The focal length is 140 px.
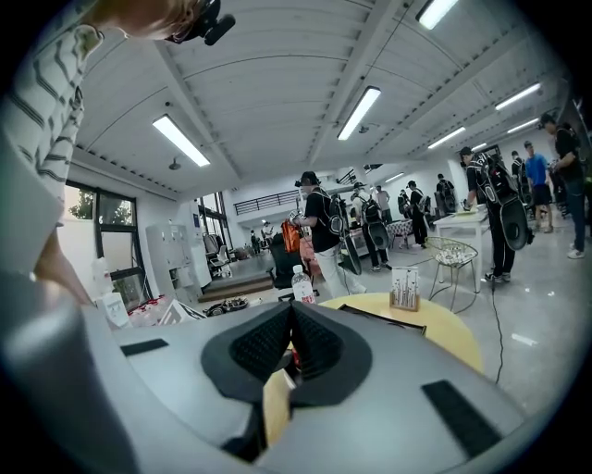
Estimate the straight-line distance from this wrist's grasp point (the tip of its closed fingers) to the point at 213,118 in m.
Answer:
2.54

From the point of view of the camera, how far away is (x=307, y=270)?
82.08 inches

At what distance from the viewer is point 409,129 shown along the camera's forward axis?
2.14 meters

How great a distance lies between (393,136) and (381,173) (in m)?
1.84

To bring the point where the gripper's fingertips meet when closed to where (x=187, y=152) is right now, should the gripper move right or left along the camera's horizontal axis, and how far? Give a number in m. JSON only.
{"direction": "left", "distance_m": 1.535}

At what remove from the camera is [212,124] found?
5.306 feet

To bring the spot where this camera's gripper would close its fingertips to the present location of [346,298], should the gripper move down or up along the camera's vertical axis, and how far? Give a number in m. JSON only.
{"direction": "down", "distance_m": 0.230}

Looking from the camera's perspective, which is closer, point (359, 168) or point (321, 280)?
point (321, 280)

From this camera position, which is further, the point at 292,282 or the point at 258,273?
the point at 258,273

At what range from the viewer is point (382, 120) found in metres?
2.19

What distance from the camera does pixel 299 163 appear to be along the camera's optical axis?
3.62 meters

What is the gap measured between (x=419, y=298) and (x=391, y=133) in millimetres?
4048

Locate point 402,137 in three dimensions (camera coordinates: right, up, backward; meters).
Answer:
(2.902, 2.615, -2.751)

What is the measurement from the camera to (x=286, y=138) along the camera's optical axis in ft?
8.23

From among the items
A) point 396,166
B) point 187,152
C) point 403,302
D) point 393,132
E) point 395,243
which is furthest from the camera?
point 396,166

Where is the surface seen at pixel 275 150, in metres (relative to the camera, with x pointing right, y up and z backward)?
(-0.447, 1.895, -2.858)

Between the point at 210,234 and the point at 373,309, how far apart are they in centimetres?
549.8

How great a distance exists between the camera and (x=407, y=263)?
219.6 cm

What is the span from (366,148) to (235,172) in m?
3.66

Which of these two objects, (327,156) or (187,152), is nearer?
(187,152)

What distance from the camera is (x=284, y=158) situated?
10.856 ft

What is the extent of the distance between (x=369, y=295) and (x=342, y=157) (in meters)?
4.21

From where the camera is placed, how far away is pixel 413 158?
3.68 meters

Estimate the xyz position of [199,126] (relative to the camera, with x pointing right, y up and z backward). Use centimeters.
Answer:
(-125.5, 141.9, -134.3)

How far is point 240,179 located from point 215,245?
8.971ft

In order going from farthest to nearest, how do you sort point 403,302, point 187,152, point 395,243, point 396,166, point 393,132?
1. point 396,166
2. point 395,243
3. point 393,132
4. point 187,152
5. point 403,302

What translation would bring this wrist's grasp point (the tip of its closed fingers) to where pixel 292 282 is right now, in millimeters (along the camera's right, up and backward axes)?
(-1, -112, -355)
